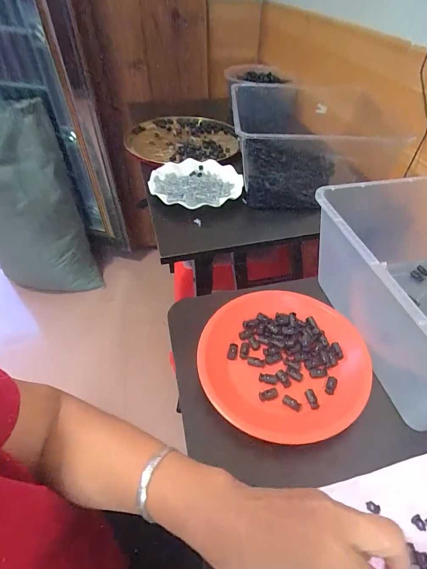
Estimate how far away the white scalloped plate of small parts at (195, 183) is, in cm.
66.5
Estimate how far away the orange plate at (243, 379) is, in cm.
38.5
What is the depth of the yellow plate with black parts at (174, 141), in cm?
86.1
